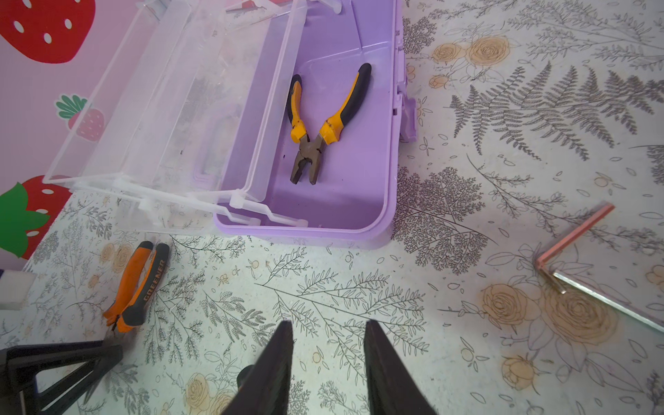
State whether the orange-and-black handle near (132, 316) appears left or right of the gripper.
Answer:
Left
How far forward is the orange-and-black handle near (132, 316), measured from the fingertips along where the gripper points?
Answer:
126 millimeters
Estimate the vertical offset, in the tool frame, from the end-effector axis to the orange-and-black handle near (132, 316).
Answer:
145 millimeters down
